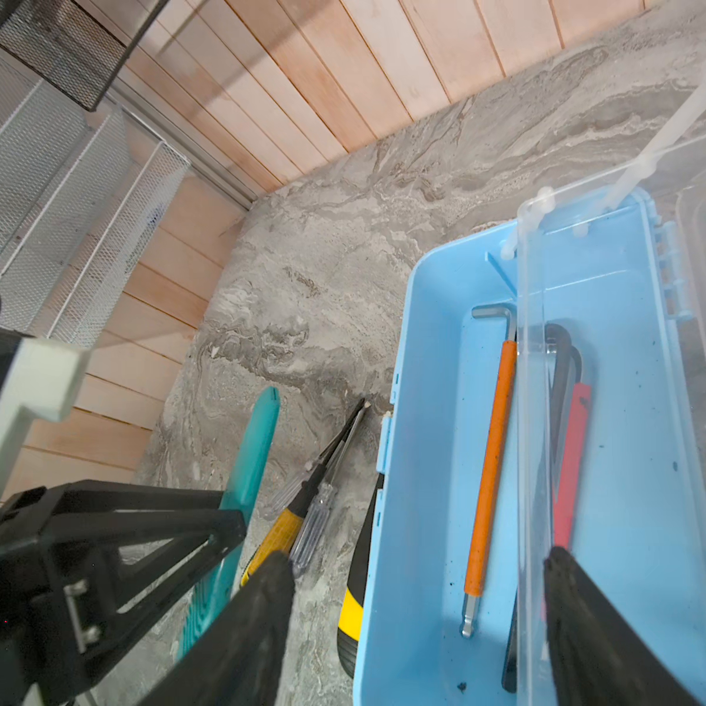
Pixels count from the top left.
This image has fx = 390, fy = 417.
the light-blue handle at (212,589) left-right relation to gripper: Left.
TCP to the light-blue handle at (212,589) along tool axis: 6.8 centimetres.
